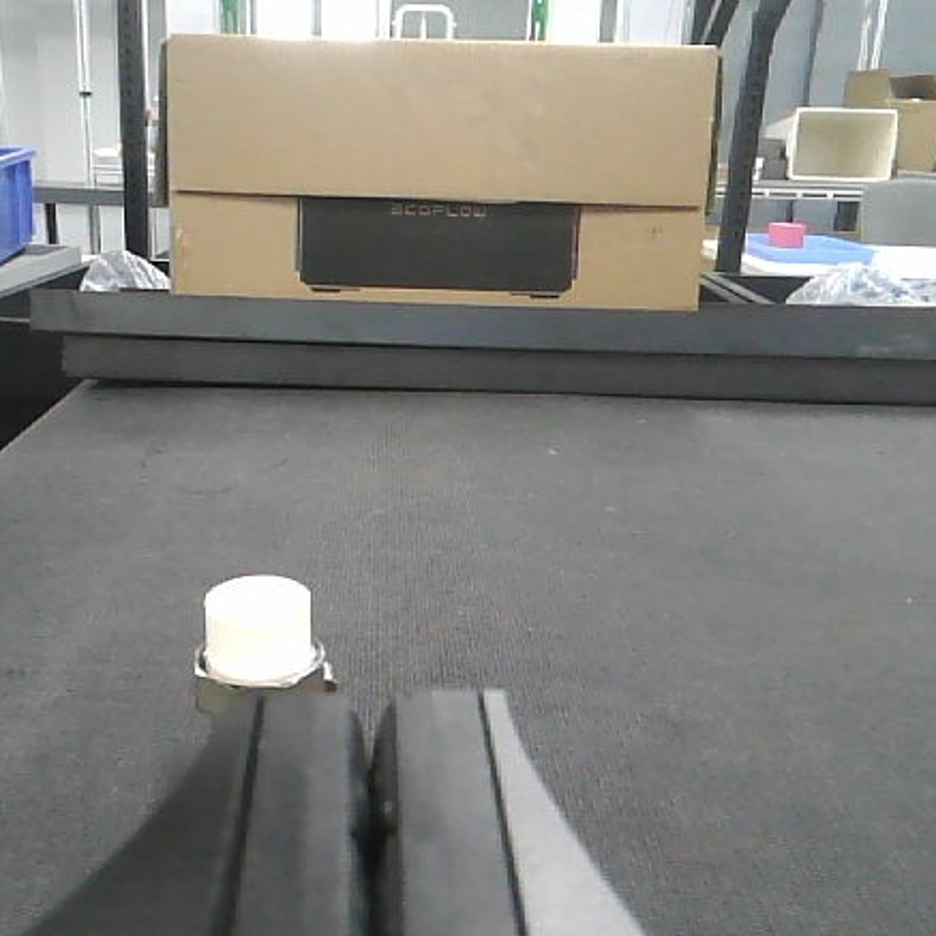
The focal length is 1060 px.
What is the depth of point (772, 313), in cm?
88.5
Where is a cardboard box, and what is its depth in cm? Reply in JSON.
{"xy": [440, 123], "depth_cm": 85.0}
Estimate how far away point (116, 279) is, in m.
1.30
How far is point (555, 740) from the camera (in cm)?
41.0
